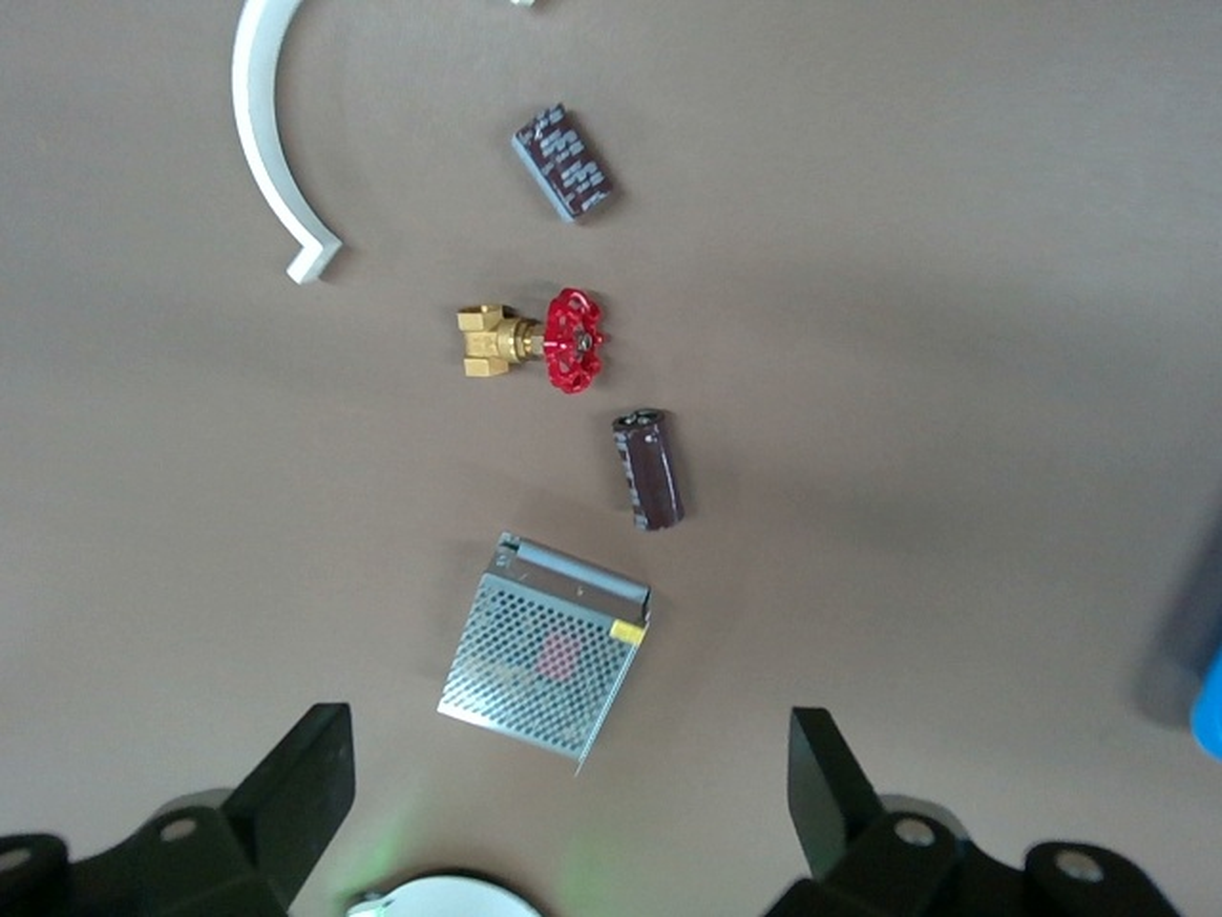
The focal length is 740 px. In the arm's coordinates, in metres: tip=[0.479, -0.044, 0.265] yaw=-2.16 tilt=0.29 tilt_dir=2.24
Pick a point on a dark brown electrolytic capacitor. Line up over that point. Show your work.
Dark brown electrolytic capacitor: at (642, 440)
Spot straight below the gripper: (639, 409)
Error right in the image ≈ 0.003 m
Error up in the image ≈ -0.011 m
Image right, in the arm's axes = (cos(yaw), sin(yaw)) = (cos(-2.16), sin(-2.16)) = (-0.556, -0.831)
Image up, in the arm's axes = (-sin(yaw), cos(yaw)) = (0.831, -0.556)
Move = error right × image right + error up × image up = 0.003 × (-0.556, -0.831) + (-0.011) × (0.831, -0.556) = (-0.011, 0.004) m
Goal = tip + move = (0.479, -0.044) + (-0.011, 0.004) = (0.468, -0.040) m
Length of the move = √((-0.011)² + 0.004²) = 0.012 m
Lined up already (within 0.02 m)? 0.012 < 0.02, so yes
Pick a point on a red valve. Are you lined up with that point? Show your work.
Red valve: at (569, 335)
Spot straight below the gripper: (639, 409)
Error right in the image ≈ -0.031 m
Error up in the image ≈ 0.048 m
Image right, in the arm's axes = (cos(yaw), sin(yaw)) = (cos(-2.16), sin(-2.16)) = (-0.556, -0.831)
Image up, in the arm's axes = (-sin(yaw), cos(yaw)) = (0.831, -0.556)
Move = error right × image right + error up × image up = -0.031 × (-0.556, -0.831) + 0.048 × (0.831, -0.556) = (0.057, -0.001) m
Goal = tip + move = (0.479, -0.044) + (0.057, -0.001) = (0.536, -0.045) m
Length of the move = √(0.057² + (-0.001)²) = 0.057 m
Lined up (within 0.02 m)? 0.057 ≥ 0.02, so no
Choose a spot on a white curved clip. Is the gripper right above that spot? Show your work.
White curved clip: at (256, 96)
Spot straight below the gripper: (639, 409)
Error right in the image ≈ -0.181 m
Error up in the image ≈ 0.161 m
Image right, in the arm's axes = (cos(yaw), sin(yaw)) = (cos(-2.16), sin(-2.16)) = (-0.556, -0.831)
Image up, in the arm's axes = (-sin(yaw), cos(yaw)) = (0.831, -0.556)
Move = error right × image right + error up × image up = -0.181 × (-0.556, -0.831) + 0.161 × (0.831, -0.556) = (0.234, 0.061) m
Goal = tip + move = (0.479, -0.044) + (0.234, 0.061) = (0.713, 0.017) m
Length of the move = √(0.234² + 0.061²) = 0.242 m
Lined up (within 0.02 m)? 0.242 ≥ 0.02, so no
